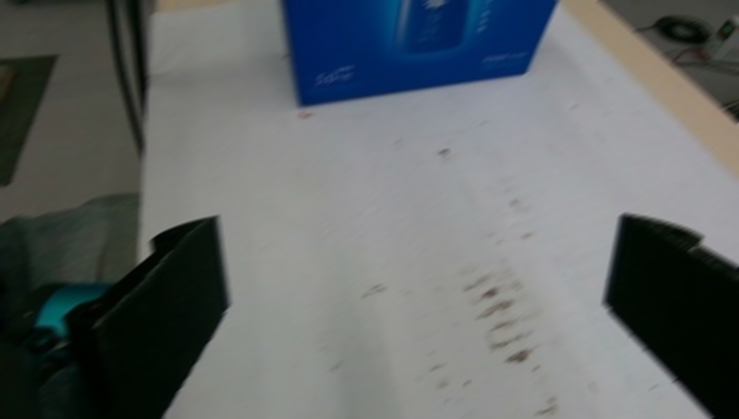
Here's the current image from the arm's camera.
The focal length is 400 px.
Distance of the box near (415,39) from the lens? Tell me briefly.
Approximately 35.9 centimeters.

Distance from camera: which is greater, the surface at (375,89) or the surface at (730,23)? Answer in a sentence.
I'd go with the surface at (730,23).

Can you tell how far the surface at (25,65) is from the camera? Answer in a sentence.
That's 139.8 centimeters.

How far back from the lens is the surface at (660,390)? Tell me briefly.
25.4 centimeters, roughly.

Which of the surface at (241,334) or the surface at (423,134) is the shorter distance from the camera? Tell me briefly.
Looks like the surface at (241,334).

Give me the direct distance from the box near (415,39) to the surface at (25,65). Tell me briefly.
Roughly 165.8 centimeters.

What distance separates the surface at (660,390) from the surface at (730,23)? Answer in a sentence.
I get 199.4 centimeters.

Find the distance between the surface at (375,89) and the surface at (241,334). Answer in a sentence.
My estimate is 25.4 centimeters.

